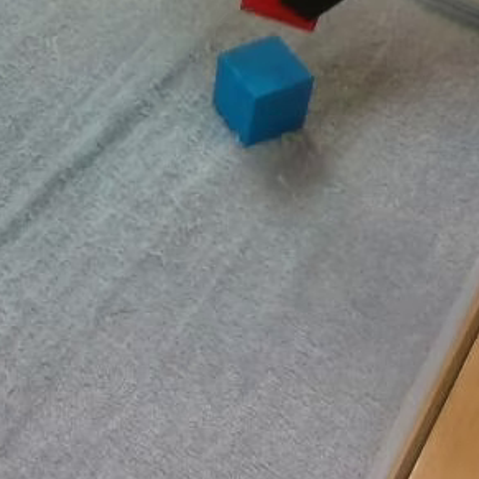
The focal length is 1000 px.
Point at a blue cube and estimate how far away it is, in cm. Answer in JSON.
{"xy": [265, 84], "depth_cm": 55.8}
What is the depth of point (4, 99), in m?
0.596
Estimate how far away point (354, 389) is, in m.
0.486
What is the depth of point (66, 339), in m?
0.494
